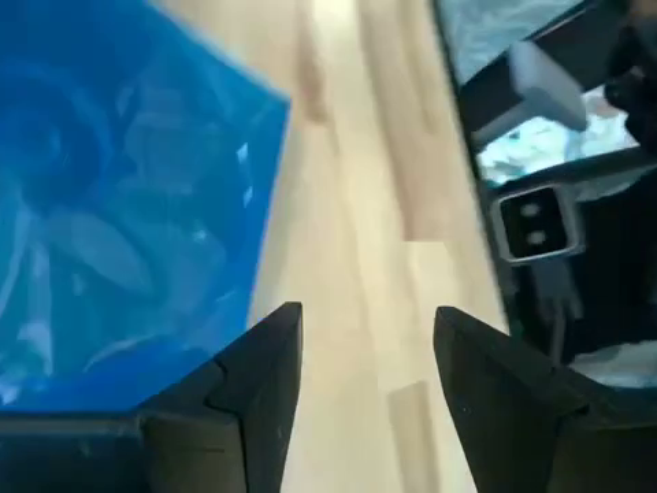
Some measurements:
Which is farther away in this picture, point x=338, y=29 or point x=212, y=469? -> Point x=338, y=29 is further.
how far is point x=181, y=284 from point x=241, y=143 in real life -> Straight line: 5.8 cm.
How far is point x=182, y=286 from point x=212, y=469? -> Best guess: 9.5 cm.
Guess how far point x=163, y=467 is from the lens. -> The camera is 3.5 cm from point x=163, y=467.
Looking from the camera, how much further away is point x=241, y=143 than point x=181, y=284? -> Just about 2.9 cm.
